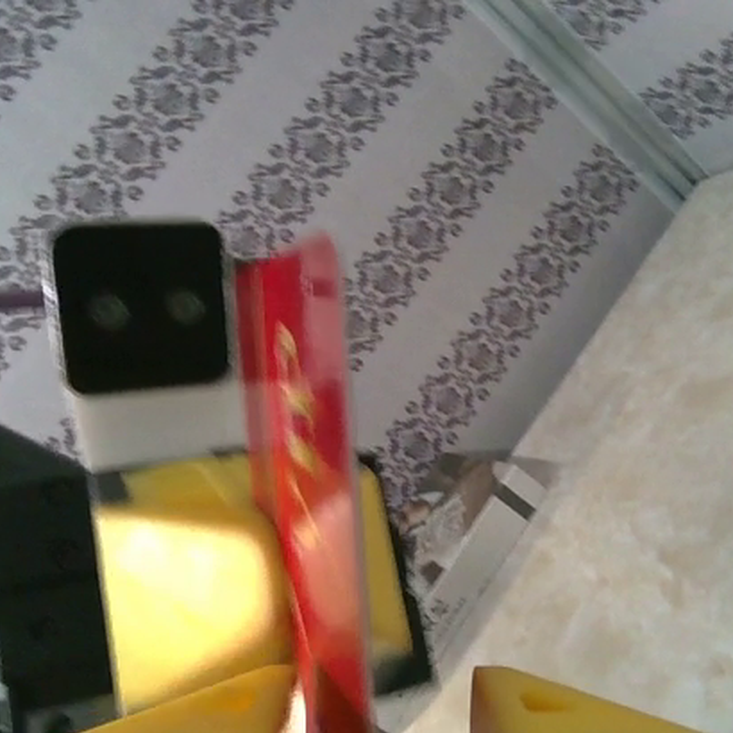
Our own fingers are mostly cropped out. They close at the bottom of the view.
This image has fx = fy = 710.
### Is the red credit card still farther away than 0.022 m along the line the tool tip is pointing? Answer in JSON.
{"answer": false}

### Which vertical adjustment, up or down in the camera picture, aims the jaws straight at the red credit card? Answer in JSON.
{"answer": "up"}

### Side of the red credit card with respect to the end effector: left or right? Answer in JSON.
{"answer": "left"}

